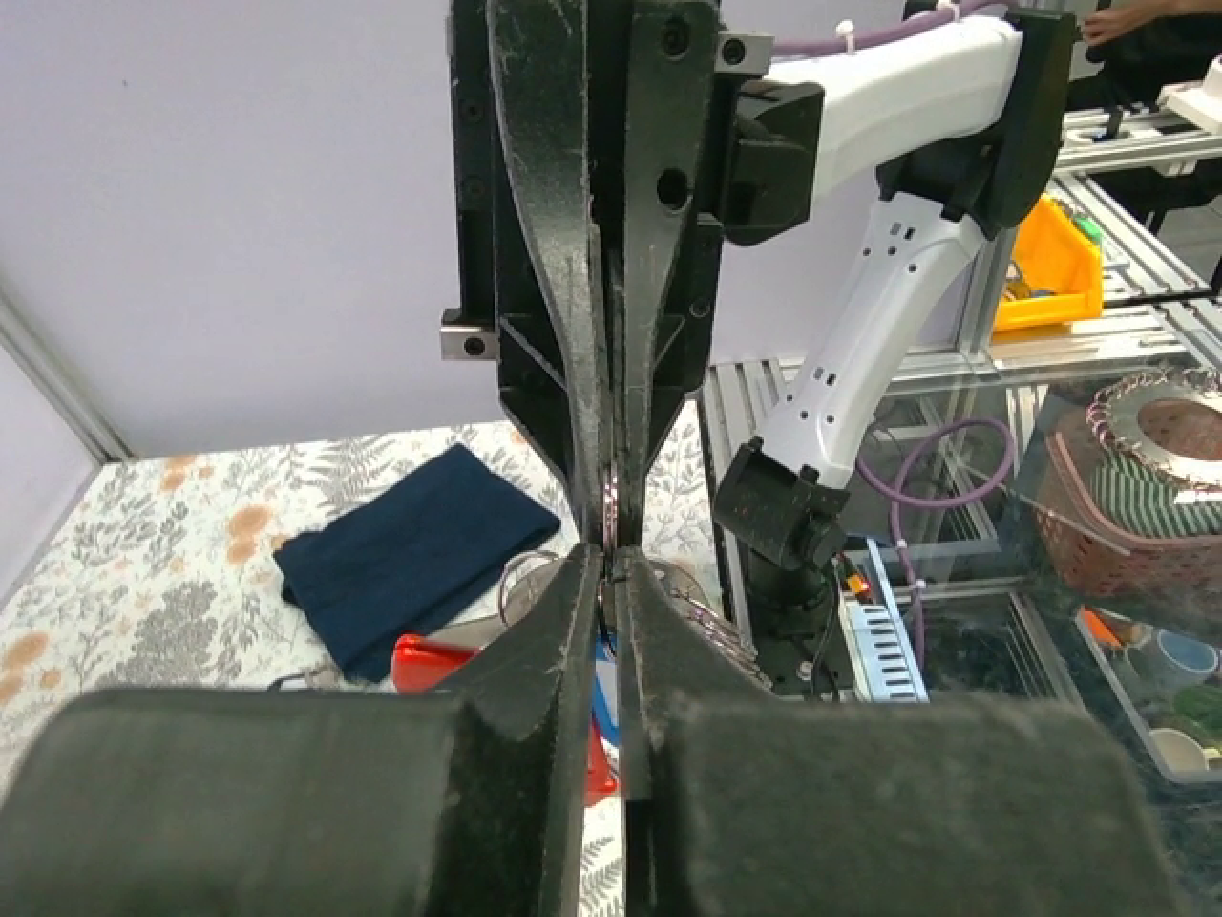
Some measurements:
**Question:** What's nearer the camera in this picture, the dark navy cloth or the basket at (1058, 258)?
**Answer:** the dark navy cloth

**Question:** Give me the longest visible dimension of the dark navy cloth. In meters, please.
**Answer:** 0.216 metres

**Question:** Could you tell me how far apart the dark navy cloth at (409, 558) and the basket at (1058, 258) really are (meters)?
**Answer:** 0.788 metres

